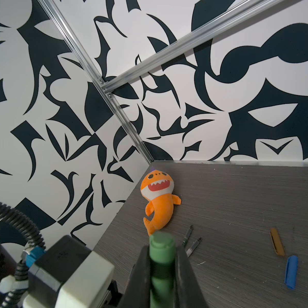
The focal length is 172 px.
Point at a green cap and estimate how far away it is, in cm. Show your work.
Position in the image: (161, 244)
Endpoints: (149, 245), (175, 249)
Size in the image = sqrt((175 - 149)**2 + (249 - 245)**2) = 26 px
Actual size ~ 1.2 cm
Distance = focal length * actual size / size in the image = 172 * 1.2 / 26 = 7.9 cm
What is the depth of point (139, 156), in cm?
92.8
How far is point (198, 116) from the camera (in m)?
0.622
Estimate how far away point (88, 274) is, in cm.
11.4
